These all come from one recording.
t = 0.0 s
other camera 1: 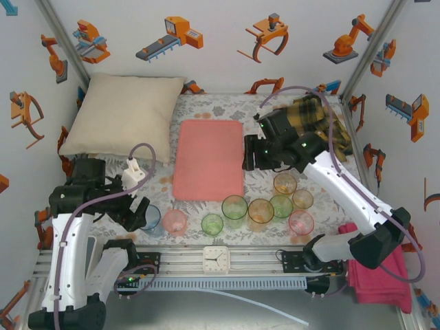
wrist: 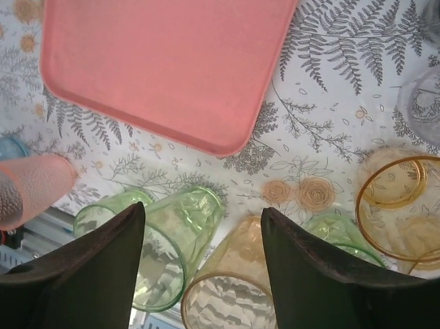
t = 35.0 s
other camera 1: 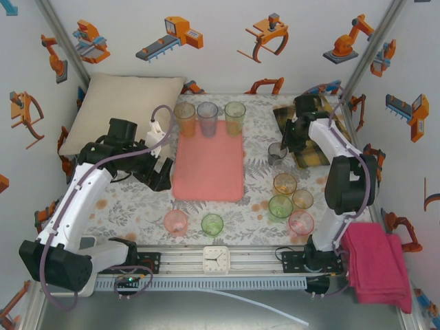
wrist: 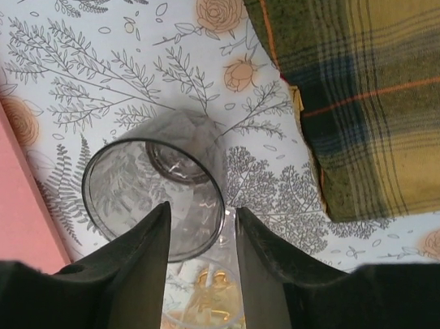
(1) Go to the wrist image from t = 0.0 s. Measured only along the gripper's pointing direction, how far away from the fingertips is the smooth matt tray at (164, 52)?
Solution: 23.8 centimetres
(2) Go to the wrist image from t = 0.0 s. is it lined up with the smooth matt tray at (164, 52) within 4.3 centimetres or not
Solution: no
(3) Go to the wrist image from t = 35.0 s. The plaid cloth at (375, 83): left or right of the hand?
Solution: right
